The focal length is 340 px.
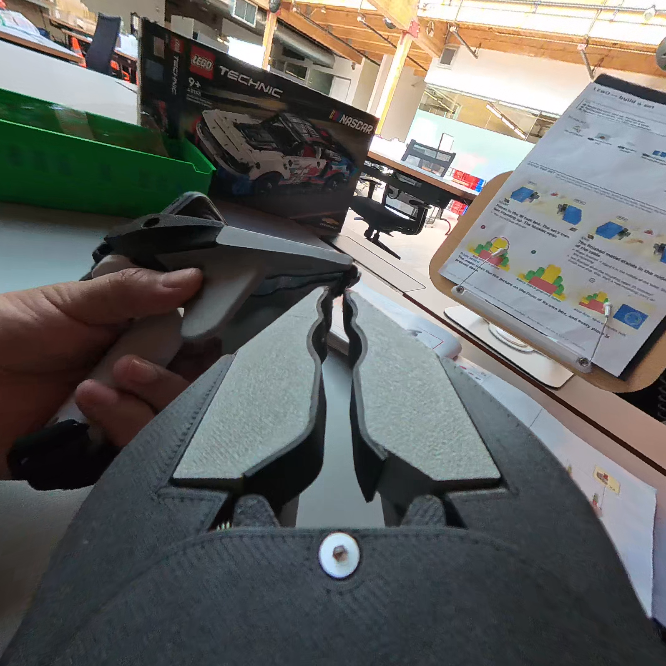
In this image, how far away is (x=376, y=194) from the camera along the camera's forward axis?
357.0 centimetres

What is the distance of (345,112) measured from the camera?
682 millimetres

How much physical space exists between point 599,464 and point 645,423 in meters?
0.237

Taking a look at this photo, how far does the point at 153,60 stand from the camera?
1.908ft

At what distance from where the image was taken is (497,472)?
0.066 m

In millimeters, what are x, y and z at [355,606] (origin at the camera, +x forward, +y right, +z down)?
(46, 3, 36)

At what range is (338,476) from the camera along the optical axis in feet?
0.884

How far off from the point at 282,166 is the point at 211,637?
31.58 inches

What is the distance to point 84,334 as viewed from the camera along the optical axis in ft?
0.505

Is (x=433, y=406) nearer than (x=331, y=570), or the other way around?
(x=331, y=570)

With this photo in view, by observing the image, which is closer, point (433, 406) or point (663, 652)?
point (663, 652)

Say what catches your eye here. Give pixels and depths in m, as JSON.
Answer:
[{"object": "green bin", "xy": [68, 175], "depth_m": 0.450}, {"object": "printed box", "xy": [262, 141], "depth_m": 0.693}, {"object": "counter", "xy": [3, 249], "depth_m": 0.366}, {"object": "document stand", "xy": [587, 227], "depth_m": 0.483}]

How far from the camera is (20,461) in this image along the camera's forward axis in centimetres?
13.4

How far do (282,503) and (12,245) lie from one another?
47.4 cm

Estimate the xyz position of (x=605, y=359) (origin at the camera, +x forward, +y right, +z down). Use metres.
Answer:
(0.442, 0.366, 0.033)

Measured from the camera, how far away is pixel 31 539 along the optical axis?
181 mm

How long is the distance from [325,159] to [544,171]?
43.0cm
